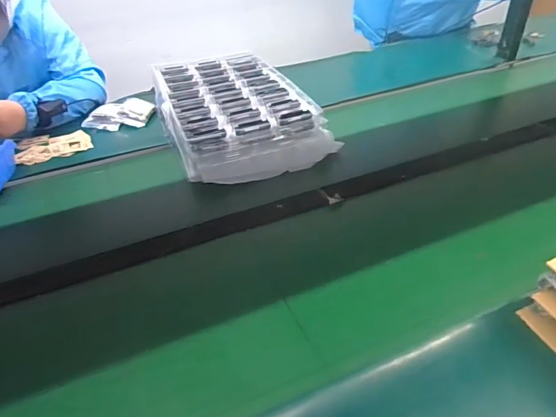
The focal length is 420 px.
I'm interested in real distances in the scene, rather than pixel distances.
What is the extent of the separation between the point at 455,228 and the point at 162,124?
0.712 meters

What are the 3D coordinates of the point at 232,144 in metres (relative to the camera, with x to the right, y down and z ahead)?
(-0.089, -0.124, 0.813)

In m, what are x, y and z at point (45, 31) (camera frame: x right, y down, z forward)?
(-0.601, -0.458, 1.077)

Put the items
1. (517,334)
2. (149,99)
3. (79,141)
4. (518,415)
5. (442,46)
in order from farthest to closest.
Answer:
(442,46) > (149,99) > (79,141) > (517,334) > (518,415)

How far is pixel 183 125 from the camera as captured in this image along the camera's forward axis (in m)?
0.857

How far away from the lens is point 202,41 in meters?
2.391

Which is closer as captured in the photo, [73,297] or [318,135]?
[73,297]

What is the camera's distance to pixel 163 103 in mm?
940

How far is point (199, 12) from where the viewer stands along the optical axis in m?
2.326

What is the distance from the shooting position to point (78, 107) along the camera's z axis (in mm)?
1034

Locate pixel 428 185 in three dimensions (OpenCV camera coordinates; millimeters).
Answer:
(300, -45, 831)

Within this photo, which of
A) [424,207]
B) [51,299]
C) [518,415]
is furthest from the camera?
[424,207]

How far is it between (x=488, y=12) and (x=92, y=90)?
1.421m

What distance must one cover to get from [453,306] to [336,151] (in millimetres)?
392

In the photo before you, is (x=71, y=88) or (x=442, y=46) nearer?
(x=71, y=88)

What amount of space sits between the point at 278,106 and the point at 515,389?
0.659 m

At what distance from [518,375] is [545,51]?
123.3 centimetres

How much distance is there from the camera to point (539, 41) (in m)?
1.316

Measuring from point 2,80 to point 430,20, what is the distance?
135.3cm

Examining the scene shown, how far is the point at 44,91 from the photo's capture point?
3.281 feet

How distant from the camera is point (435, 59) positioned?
1494 mm

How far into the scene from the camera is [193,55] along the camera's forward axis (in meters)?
2.363

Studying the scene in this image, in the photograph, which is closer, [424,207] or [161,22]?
[424,207]
